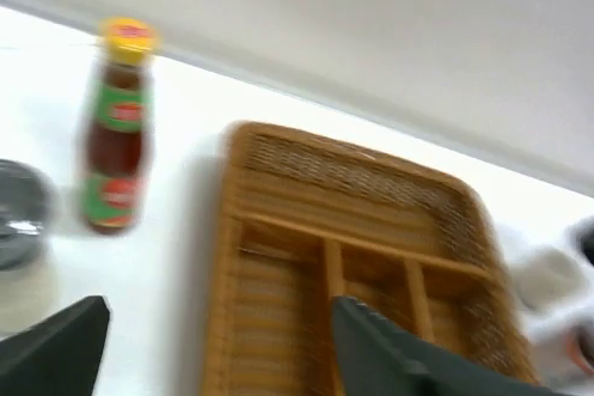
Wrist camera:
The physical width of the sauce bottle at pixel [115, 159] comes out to 4 cm.
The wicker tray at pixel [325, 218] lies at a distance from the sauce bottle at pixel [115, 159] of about 24 cm.
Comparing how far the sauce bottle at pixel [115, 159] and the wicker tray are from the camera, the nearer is the sauce bottle.
